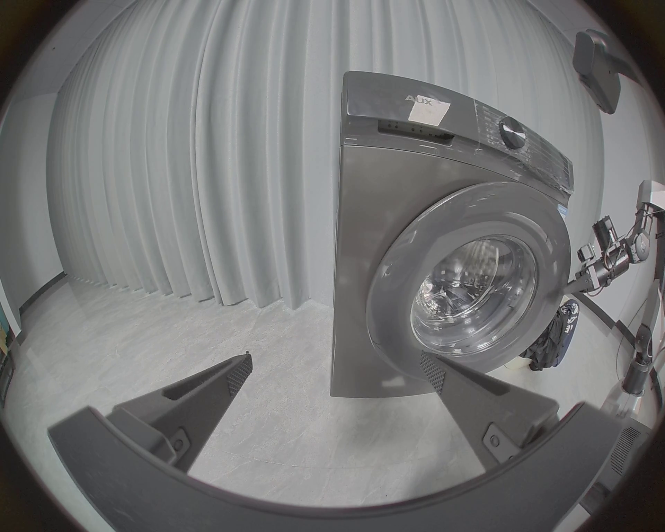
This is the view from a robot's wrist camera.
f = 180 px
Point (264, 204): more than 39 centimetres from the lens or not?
yes
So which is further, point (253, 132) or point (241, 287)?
point (241, 287)
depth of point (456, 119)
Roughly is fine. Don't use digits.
nineteen centimetres
